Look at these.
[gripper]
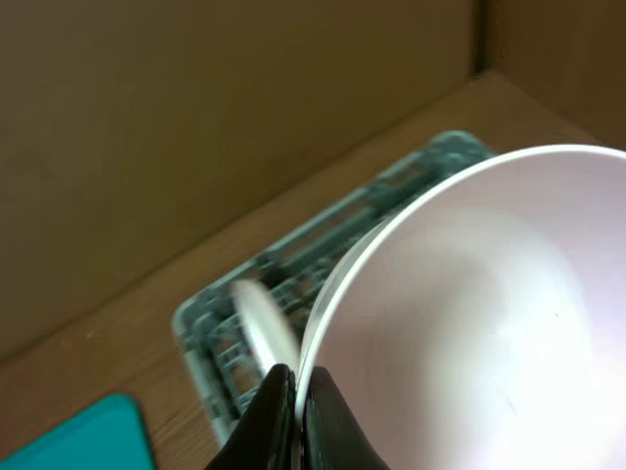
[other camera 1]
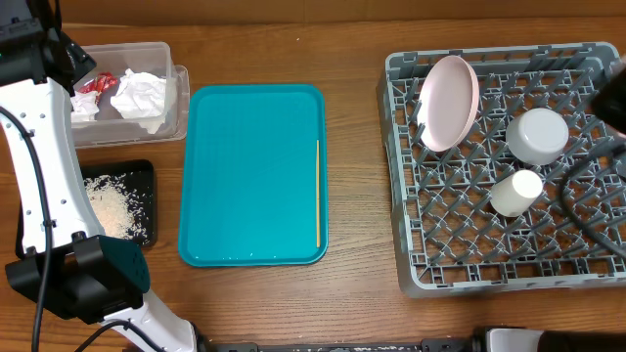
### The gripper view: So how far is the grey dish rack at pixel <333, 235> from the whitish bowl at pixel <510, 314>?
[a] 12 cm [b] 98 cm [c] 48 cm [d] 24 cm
c

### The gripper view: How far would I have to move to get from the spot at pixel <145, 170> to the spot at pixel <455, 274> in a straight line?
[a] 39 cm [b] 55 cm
b

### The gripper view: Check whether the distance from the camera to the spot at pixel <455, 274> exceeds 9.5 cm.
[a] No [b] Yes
b

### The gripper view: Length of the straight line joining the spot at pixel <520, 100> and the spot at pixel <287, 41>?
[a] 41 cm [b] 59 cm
a

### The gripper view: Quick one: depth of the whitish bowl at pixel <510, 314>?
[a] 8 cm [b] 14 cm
b

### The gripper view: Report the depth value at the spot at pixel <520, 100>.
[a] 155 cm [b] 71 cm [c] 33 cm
b

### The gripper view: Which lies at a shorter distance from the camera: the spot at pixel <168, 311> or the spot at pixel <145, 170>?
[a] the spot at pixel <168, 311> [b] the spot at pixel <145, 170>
b

